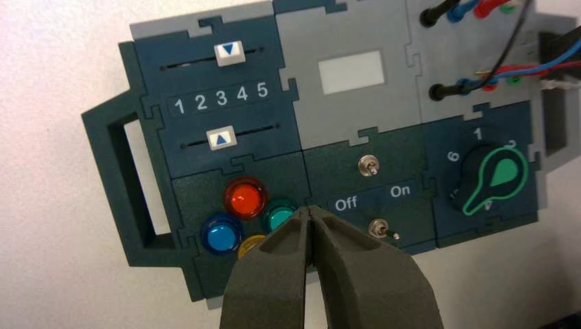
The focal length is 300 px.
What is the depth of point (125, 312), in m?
0.315
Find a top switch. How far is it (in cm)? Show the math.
Position in the image: (229, 51)
Endpoints: (215, 56), (243, 50)
Size in the image = √((243 − 215)² + (56 − 50)²) = 29 px
Actual size ≈ 1.9 cm
Depth = focal length × actual size / size in the image = 300 × 1.9 / 29 = 19.7 cm
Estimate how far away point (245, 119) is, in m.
0.219
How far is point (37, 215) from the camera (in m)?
0.289
